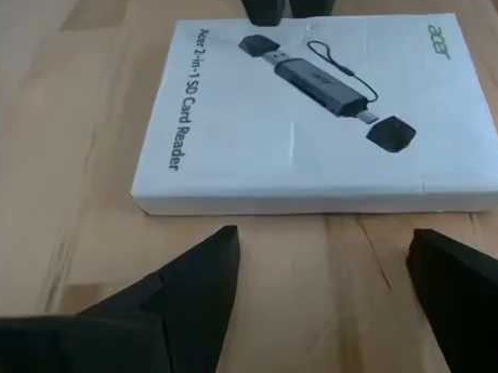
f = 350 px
If you measured the box @ 273,142 with a tape, what would you get along its longest side, in centimeters? No need to be exact. I'd guess 11 cm.
